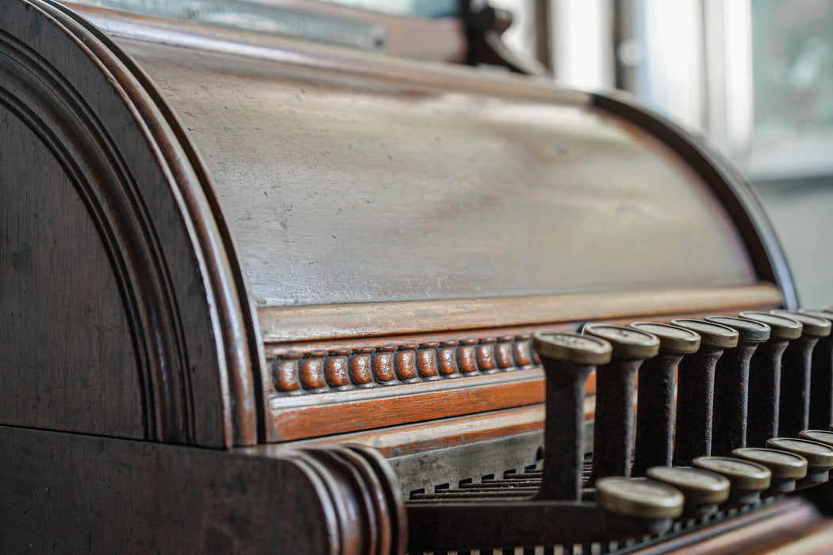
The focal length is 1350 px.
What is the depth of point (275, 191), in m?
0.50
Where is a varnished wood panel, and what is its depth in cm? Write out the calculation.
Pixel: (435, 184)
Edge pixels: (125, 44), (739, 249)
Size in pixels = √((739 − 125)² + (249 − 44)²) = 647 px
True size ≈ 26.9 cm
Depth = focal length × true size ÷ size in pixels = 1350 × 26.9 ÷ 647 = 56.1 cm
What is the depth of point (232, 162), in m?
0.49
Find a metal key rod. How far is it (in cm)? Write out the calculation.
Pixel: (566, 407)
Edge pixels: (559, 499), (570, 333)
Size in pixels = √((570 − 559)² + (499 − 333)²) = 166 px
True size ≈ 5.3 cm
Depth = focal length × true size ÷ size in pixels = 1350 × 5.3 ÷ 166 = 43.1 cm
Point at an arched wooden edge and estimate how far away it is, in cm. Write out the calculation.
Pixel: (719, 185)
Edge pixels: (621, 93), (796, 308)
Size in pixels = √((796 − 621)² + (308 − 93)²) = 277 px
True size ≈ 14.7 cm
Depth = focal length × true size ÷ size in pixels = 1350 × 14.7 ÷ 277 = 71.6 cm
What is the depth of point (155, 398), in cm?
44.9
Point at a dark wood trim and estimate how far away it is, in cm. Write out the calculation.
Pixel: (495, 312)
Edge pixels: (262, 324), (778, 296)
Size in pixels = √((778 − 262)² + (324 − 296)²) = 517 px
True size ≈ 19.5 cm
Depth = focal length × true size ÷ size in pixels = 1350 × 19.5 ÷ 517 = 50.9 cm
